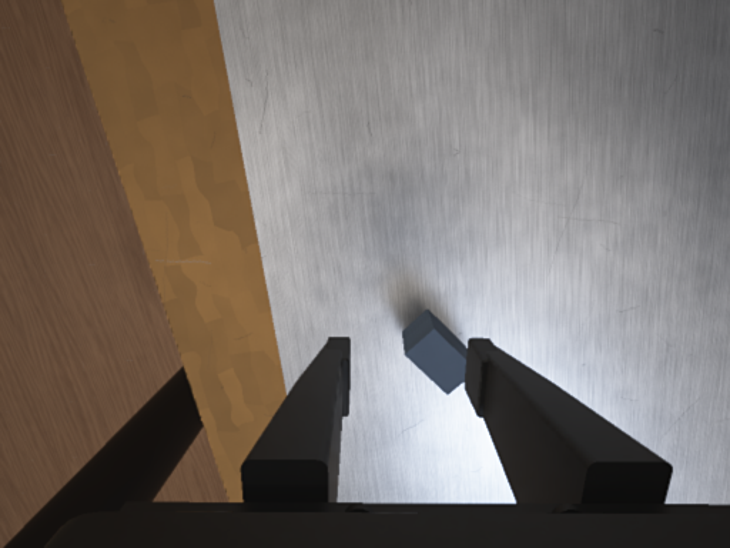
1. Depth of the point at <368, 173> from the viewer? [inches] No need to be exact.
Around 8 inches.
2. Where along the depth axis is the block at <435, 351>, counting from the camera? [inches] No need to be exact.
Around 8 inches.
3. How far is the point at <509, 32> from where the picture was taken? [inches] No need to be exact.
Around 8 inches.
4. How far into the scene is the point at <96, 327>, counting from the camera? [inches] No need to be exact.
Around 41 inches.
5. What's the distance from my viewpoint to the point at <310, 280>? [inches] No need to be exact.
Around 9 inches.
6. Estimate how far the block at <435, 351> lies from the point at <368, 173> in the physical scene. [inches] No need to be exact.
Around 4 inches.
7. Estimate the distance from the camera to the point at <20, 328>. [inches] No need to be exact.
Around 42 inches.
